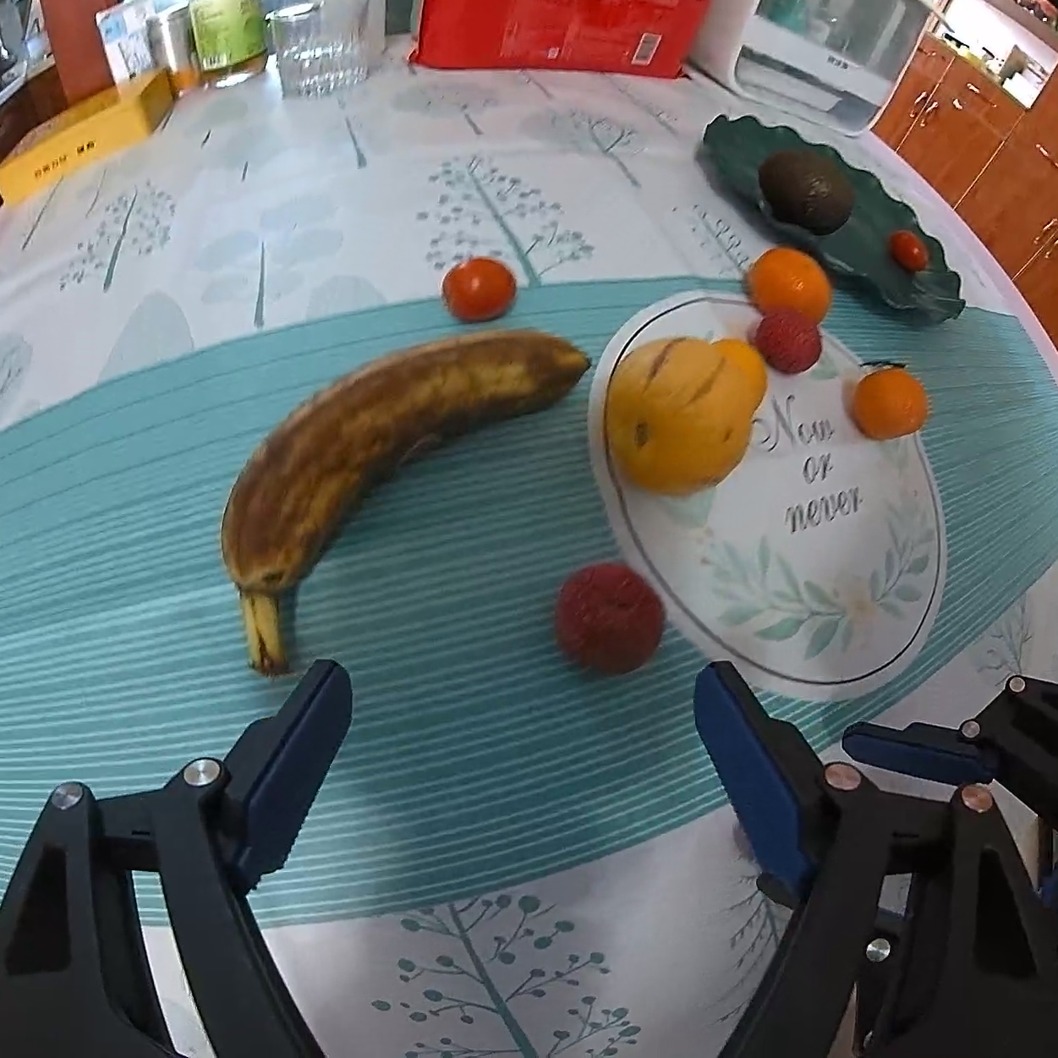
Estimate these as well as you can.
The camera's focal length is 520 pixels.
How far is the white round printed plate at [841, 602] from where the picture was taken (inches)?
Answer:
7.3 in
The bumpy red lychee-like fruit at [609, 619]: how wide (inches)?
Answer:
1.3 in
How long would a straight line from the dark green scalloped dish at [909, 289] to the small orange at [890, 403] be (inches)?
Answer:
7.5 in
Can you see whether the dark green scalloped dish at [909, 289] or the small red fruit at [788, 342] is farther from the camera?
Answer:
the dark green scalloped dish
Give the depth of the overripe curved banana at [385, 446] relative to the camera. (in inches)
Answer:
6.1 in
Which one is less deep in the scene, the large yellow fruit at [681, 416] or the small orange at [890, 403]?
Answer:
the large yellow fruit
